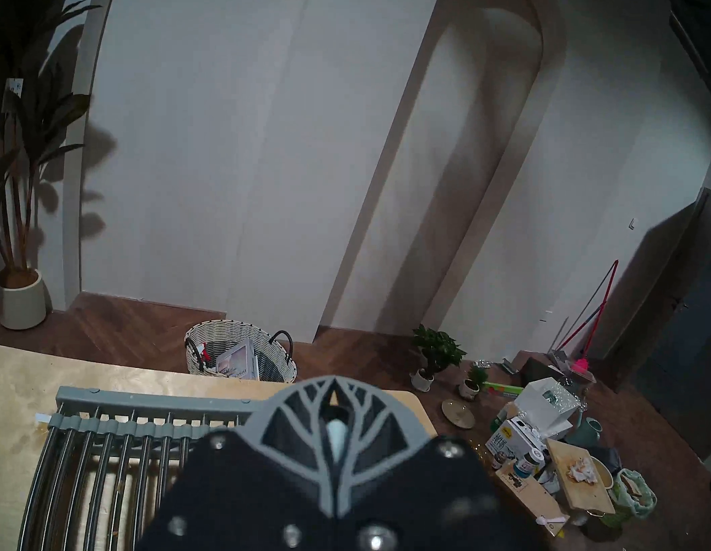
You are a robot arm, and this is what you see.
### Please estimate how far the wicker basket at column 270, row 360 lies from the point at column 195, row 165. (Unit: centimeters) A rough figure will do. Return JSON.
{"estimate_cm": 96}

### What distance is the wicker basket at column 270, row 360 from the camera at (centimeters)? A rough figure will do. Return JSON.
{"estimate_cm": 122}

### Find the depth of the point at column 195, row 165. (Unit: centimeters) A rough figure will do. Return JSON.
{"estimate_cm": 143}

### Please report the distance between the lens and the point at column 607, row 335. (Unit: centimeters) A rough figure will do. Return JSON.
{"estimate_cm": 316}

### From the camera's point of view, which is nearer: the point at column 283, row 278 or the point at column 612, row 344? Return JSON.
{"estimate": "point at column 283, row 278"}

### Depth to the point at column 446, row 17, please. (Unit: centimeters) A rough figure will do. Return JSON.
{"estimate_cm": 145}

